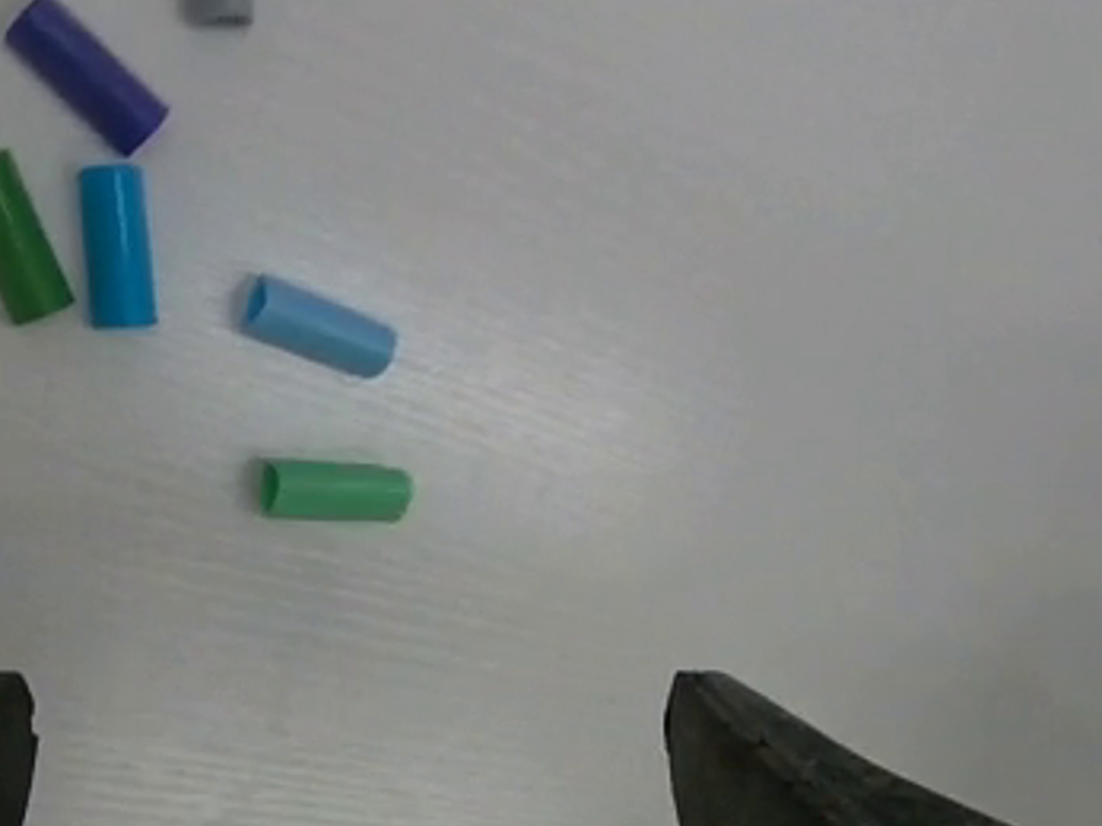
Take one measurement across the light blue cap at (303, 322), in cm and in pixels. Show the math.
Actual size ≈ 3.1 cm
Opposite edges: (248, 301), (390, 356)
Size in the image = √((390 - 248)² + (356 - 301)²) = 152 px
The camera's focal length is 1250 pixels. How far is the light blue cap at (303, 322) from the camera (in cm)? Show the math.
Depth = focal length · actual size / size in the image = 1250 · 3.1 / 152 = 25.5 cm
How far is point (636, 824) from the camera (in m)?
0.31
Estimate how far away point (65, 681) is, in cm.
24.8
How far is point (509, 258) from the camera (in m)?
0.27
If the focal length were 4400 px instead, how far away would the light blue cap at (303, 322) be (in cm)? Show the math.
Depth = focal length · actual size / size in the image = 4400 · 3.1 / 152 = 89.7 cm
